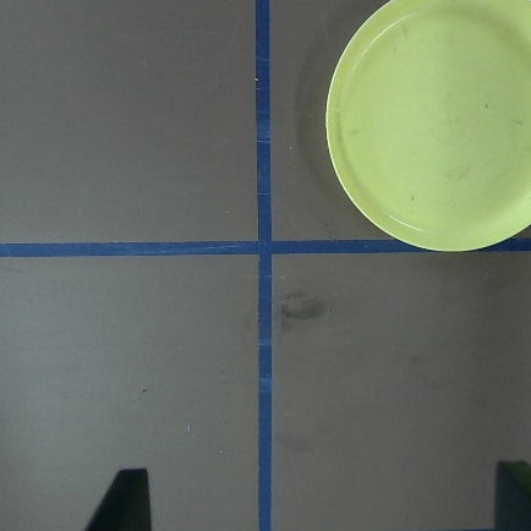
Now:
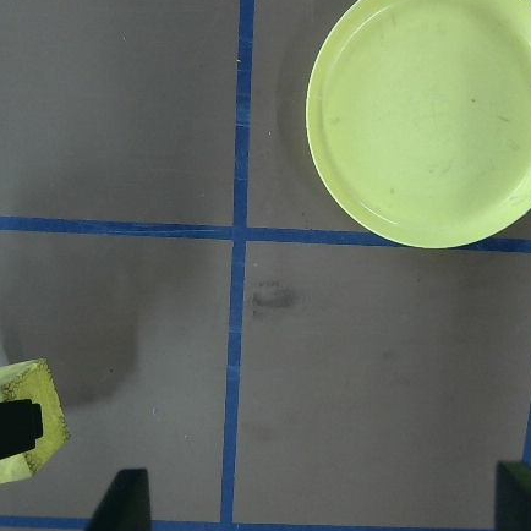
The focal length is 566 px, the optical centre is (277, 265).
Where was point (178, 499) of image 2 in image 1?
[215, 516]
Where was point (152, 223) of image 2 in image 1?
[179, 242]
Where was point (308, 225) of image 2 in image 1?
[332, 236]
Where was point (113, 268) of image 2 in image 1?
[142, 288]
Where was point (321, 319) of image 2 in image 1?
[349, 328]
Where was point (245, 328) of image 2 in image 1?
[274, 340]
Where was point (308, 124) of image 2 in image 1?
[328, 137]
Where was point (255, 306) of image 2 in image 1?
[283, 318]
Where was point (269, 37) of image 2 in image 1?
[285, 55]
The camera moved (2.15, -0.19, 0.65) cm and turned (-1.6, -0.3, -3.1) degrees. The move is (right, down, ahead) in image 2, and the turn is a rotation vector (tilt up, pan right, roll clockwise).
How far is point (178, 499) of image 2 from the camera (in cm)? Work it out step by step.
Same point in image 1: (215, 516)
Lens distortion: small
With the camera's turn undone = (215, 516) rotated by (1.6, 0.3, 3.1) degrees = (206, 494)
Disparity in x = 206 − 178 = 28 px
Pixels from centre = 206 − 277 = -71 px
Depth = (focal length × move right − pixels from centre × move ahead) / disparity = (566 × 2.15 − (-71) × 0.65) / 28 = (1216.9 − (-46.15)) / 28 = 1263.05 / 28 = 45.1 cm
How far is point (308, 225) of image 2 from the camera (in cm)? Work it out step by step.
Same point in image 1: (332, 236)
Lens distortion: small
With the camera's turn undone = (332, 236) rotated by (1.6, 0.3, 3.1) degrees = (337, 223)
Disparity in x = 337 − 308 = 29 px
Pixels from centre = 337 − 277 = 60 px
Depth = (focal length × move right − pixels from centre × move ahead) / disparity = (566 × 2.15 − 60 × 0.65) / 29 = (1216.9 − 39) / 29 = 1177.9 / 29 = 40.6 cm
